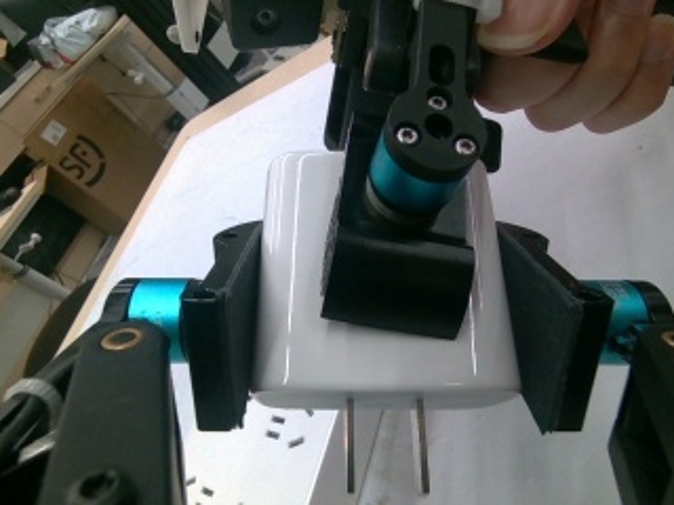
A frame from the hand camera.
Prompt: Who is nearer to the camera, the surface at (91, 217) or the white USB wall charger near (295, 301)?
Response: The nearer one is the white USB wall charger near (295, 301).

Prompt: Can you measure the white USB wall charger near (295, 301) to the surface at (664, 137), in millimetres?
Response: Best guess: 203 mm.

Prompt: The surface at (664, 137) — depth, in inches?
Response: I'd say 8 in.

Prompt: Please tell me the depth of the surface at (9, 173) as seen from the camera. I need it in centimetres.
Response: Around 219 cm.

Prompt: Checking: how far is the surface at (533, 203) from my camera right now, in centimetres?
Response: Close to 22 cm.

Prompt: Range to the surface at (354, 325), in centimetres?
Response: 8 cm from the camera.

